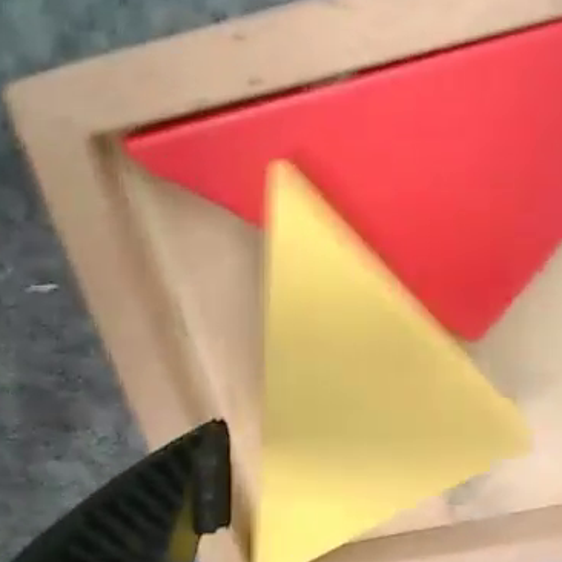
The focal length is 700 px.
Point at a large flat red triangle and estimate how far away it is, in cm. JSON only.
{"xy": [499, 152], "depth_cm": 11.4}
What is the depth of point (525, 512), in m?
0.16
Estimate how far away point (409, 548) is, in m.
0.16
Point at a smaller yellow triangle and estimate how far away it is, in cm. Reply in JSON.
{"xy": [361, 400], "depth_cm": 13.8}
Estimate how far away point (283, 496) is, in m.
0.15
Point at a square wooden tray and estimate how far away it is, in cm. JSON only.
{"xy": [80, 261], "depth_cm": 12.1}
